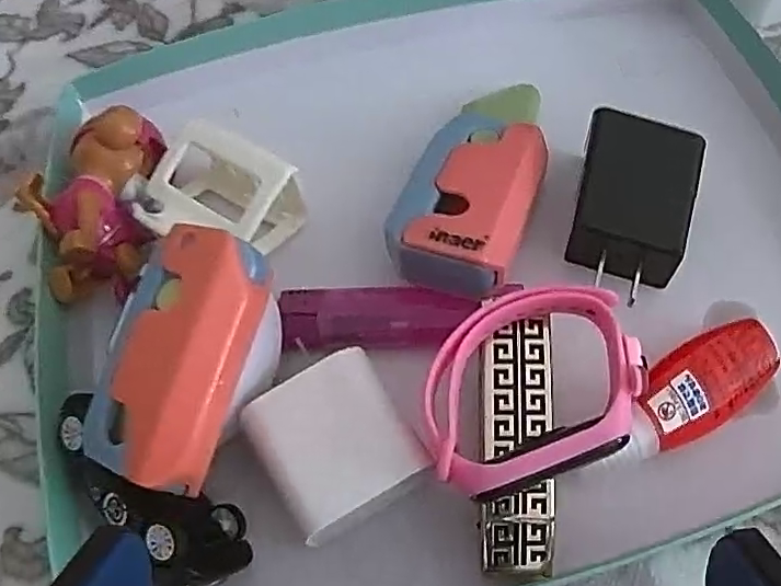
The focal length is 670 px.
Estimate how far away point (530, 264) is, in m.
0.231
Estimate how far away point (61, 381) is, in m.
0.201
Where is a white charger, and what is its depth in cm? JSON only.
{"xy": [328, 434], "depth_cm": 18.0}
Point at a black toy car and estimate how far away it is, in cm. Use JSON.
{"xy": [193, 538], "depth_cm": 16.8}
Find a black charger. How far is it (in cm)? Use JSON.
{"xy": [643, 167], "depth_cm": 21.2}
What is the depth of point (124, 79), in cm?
25.3
